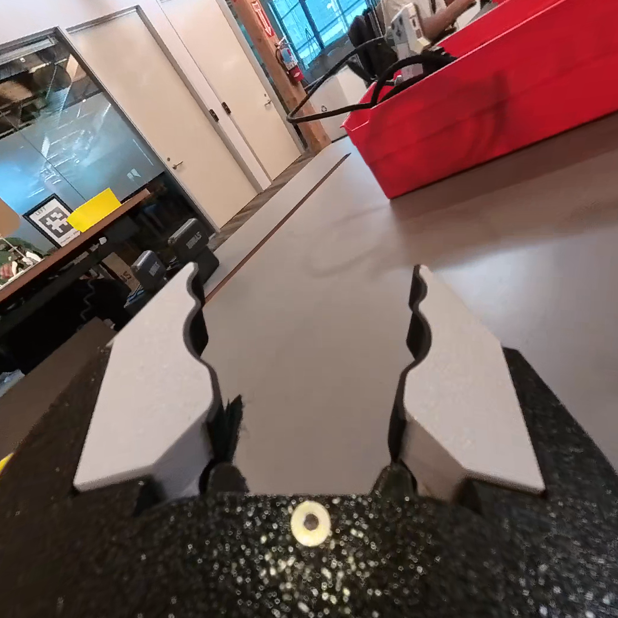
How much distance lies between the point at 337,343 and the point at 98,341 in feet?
1.31

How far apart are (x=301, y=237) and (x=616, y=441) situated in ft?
1.26

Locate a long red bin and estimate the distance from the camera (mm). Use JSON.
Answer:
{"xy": [509, 123], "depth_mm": 305}

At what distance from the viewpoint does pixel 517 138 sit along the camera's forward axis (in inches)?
12.31

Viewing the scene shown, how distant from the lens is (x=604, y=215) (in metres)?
0.21

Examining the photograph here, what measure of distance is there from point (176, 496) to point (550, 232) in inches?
10.17

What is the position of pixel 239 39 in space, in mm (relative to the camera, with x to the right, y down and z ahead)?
(-961, -3742, 4363)

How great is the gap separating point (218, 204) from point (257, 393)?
14.551ft

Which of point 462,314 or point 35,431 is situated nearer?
point 35,431

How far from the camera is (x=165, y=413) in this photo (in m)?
0.07

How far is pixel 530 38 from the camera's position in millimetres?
255

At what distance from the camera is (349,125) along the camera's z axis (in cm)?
37.1

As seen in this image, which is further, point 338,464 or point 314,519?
point 338,464

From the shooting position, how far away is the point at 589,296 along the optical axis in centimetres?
17.3

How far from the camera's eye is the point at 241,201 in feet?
14.80

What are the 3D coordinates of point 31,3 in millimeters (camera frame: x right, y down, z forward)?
(-2535, -2803, 2855)

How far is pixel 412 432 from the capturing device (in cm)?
7.1

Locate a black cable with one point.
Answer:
[339, 112]

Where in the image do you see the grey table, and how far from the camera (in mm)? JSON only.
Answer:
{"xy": [467, 242], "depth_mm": 258}
